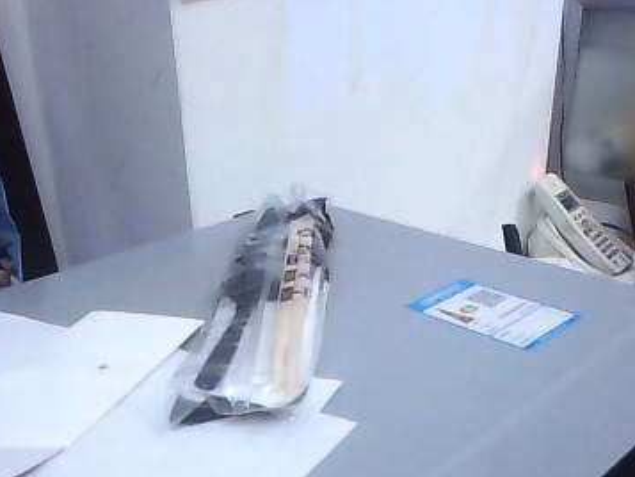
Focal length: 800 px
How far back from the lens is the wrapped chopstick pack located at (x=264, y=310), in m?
0.333
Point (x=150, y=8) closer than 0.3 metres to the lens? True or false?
False.
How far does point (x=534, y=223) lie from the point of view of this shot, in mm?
1050
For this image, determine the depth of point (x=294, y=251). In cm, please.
38.4
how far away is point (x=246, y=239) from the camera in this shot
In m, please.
0.414
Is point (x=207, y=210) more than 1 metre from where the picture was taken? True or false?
False.
